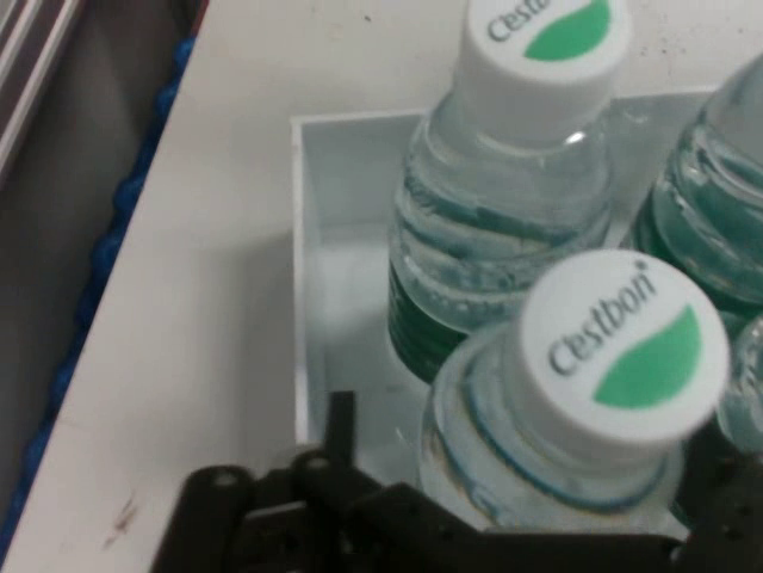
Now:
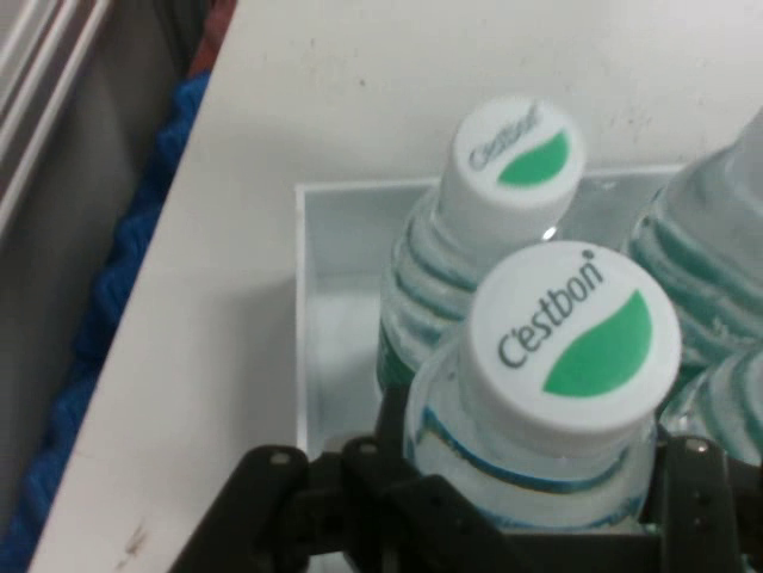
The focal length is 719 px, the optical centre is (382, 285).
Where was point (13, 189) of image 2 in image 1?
[0, 147]
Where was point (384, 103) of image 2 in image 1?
[391, 39]
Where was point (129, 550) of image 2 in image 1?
[118, 526]
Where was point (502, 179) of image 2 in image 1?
[531, 51]
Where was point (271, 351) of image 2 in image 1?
[271, 309]
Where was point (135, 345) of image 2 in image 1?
[124, 305]
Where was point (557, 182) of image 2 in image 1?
[597, 54]
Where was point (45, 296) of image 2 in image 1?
[42, 264]
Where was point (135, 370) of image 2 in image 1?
[124, 332]
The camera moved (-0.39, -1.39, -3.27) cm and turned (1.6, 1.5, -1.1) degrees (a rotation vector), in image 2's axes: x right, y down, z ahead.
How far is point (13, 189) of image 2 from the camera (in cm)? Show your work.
Match in image 1: (0, 147)
Lens distortion: small
With the camera's turn undone = (0, 147) rotated by (-1.6, -1.5, 1.1) degrees = (-20, 158)
Disparity in x = -20 - 13 = -33 px
Pixels from centre = -20 - 382 = -402 px
Depth = (focal length × move right - pixels from centre × move ahead) / disparity = (719 × (-0.39) - (-402) × (-3.27)) / (-33) = (-280.41 - 1314.54) / (-33) = -1594.95 / (-33) = 48.3 cm
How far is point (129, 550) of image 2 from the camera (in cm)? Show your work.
Match in image 1: (118, 526)
Lens distortion: small
With the camera's turn undone = (118, 526) rotated by (-1.6, -1.5, 1.1) degrees = (89, 546)
Disparity in x = 89 - 129 = -40 px
Pixels from centre = 89 - 382 = -293 px
Depth = (focal length × move right - pixels from centre × move ahead) / disparity = (719 × (-0.39) - (-293) × (-3.27)) / (-40) = (-280.41 - 958.11) / (-40) = -1238.52 / (-40) = 31.0 cm
